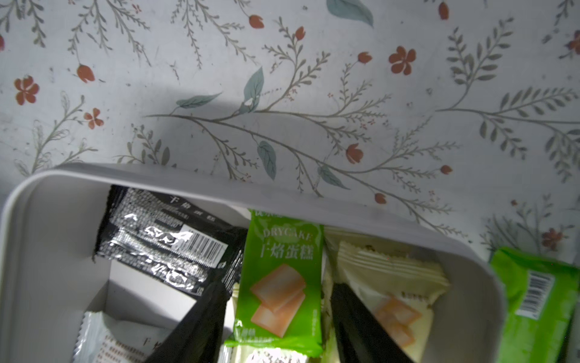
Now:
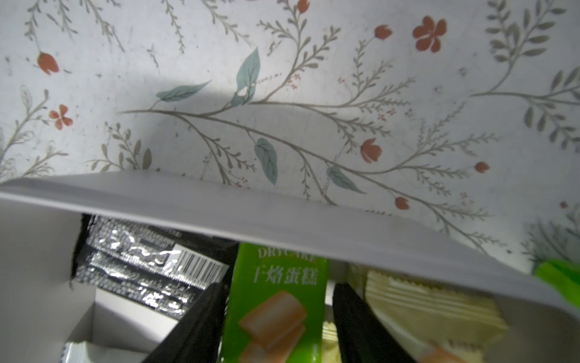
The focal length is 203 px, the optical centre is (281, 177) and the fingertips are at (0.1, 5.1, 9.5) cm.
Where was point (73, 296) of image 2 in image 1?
[94, 270]
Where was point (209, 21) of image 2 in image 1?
[223, 44]
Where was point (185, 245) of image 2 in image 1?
[192, 225]
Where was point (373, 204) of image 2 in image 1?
[356, 199]
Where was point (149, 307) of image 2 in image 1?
[159, 280]
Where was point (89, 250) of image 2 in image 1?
[112, 227]
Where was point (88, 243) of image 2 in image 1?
[112, 221]
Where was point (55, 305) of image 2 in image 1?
[79, 276]
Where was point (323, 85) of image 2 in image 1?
[315, 99]
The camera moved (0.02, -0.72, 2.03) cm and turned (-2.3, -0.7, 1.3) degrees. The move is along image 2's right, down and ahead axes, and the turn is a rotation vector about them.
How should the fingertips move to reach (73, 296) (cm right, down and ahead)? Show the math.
Match in image 1: (94, 270)
Lens distortion: small
Corrected for the turn = (94, 270) rotated by (2.3, 0.7, -1.3) degrees = (104, 263)
Disparity in y = 263 - 296 = -33 px
Pixels from centre = 263 - 177 = 86 px
Depth = (focal length * move down - pixels from centre * move ahead) / disparity = (203 * (-0.72) - 86 * 2.03) / (-33) = (-146.16 - 174.58) / (-33) = -320.74 / (-33) = 9.7 cm
Right of the camera ≈ -10.0 cm
Down from the camera ≈ 5.3 cm
From the fingertips = (right, down, depth) - fingertips = (-10.0, 5.3, 9.7) - (0.1, 5.1, 9.5) = (-10.1, 0.2, 0.2) cm
Between the fingers? no
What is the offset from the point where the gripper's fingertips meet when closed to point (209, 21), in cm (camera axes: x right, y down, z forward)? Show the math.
Match in image 1: (223, 44)
Lens distortion: small
Corrected for the turn = (223, 44) rotated by (2.3, 0.7, -1.3) degrees = (221, 34)
Disparity in y = 34 - 21 = 13 px
Pixels from centre = 34 - 177 = -143 px
Depth = (focal length * move down - pixels from centre * move ahead) / disparity = (203 * (-0.72) - (-143) * 2.03) / 13 = (-146.16 - (-290.29)) / 13 = 144.13 / 13 = 11.1 cm
Right of the camera ≈ -3.9 cm
Down from the camera ≈ -8.0 cm
From the fingertips = (right, down, depth) - fingertips = (-3.9, -8.0, 11.1) - (0.1, 5.1, 9.5) = (-4.0, -13.1, 1.6) cm
Between the fingers? no
